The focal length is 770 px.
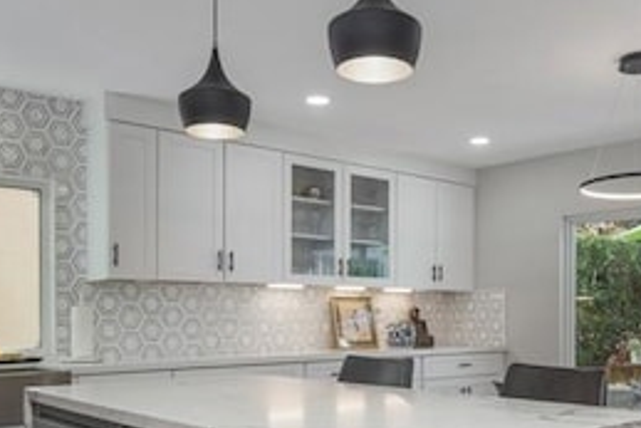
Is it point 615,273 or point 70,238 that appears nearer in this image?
point 70,238

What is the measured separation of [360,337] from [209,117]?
3504 mm

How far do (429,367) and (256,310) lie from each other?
4.42 feet

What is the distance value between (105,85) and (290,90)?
39.5 inches

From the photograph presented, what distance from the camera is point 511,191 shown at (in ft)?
20.5

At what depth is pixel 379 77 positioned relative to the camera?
6.95 ft

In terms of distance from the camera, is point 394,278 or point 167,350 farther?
point 394,278

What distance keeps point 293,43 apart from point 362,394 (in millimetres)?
1859

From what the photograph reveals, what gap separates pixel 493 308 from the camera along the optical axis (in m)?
6.29

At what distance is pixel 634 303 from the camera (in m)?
5.38

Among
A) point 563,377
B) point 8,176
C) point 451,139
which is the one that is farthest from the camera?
point 451,139

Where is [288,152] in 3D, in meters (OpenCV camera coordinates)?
(-0.20, -0.40, 5.32)

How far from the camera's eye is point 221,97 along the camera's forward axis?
2.70 meters

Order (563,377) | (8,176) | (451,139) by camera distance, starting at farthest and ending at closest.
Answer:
(451,139)
(8,176)
(563,377)

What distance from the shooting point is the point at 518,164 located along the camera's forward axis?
20.4 ft

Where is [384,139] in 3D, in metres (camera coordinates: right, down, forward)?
(0.48, -0.51, 5.56)

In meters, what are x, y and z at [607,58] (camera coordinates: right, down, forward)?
(1.40, -0.75, 3.71)

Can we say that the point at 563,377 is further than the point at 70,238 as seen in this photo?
No

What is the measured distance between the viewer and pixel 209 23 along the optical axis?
3.48 metres

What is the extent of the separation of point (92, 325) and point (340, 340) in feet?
6.20

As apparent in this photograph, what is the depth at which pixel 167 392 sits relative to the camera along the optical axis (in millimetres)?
2525

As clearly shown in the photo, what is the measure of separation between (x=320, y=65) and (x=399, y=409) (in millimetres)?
2375

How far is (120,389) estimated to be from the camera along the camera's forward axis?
8.64ft
